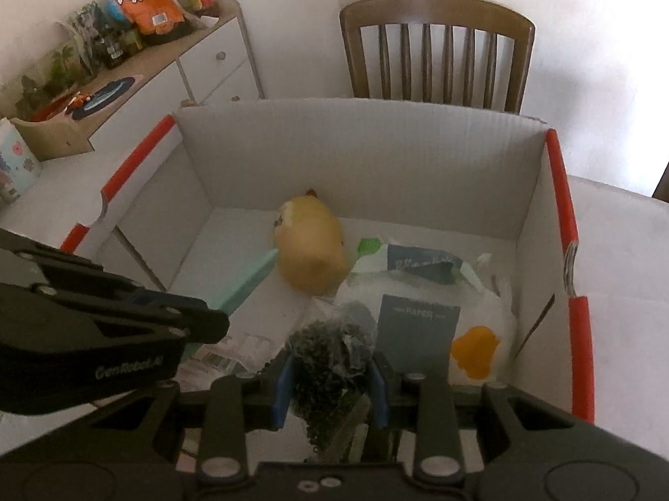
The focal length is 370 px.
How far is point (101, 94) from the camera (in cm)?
56.0
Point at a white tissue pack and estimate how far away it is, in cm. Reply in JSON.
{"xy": [420, 307], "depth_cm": 20.1}
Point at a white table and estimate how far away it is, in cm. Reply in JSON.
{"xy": [640, 282], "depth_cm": 22.9}
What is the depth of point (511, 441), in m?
0.060
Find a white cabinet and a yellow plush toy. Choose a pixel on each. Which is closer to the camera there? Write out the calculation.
White cabinet: at (166, 83), depth ≈ 62.5 cm
Yellow plush toy: at (310, 247), depth ≈ 23.8 cm
Depths: 23.8 < 62.5
Closer to the camera: yellow plush toy
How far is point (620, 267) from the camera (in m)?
0.240
